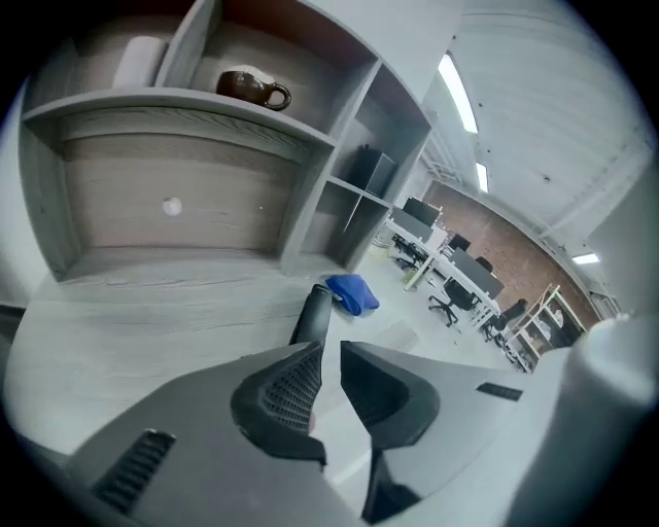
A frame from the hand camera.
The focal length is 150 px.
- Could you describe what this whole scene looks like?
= A gripper with dark finger pads reaches over a pale wooden desk with a shelf unit built above it, holding a mug, a white cylindrical object and a dark box, while a blue item lies on the surface. Behind it is an office-like room with more desks, dark chairs, a brick-coloured wall and bright ceiling lights.
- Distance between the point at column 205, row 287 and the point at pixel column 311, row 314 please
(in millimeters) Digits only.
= 235
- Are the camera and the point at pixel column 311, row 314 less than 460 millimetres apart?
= yes
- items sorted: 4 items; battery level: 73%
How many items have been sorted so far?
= 4 items
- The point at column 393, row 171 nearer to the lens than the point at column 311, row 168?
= no
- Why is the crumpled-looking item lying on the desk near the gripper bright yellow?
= It's actually blue, not yellow.
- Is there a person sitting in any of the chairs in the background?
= No, nobody is visible.
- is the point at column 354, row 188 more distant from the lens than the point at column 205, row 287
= yes
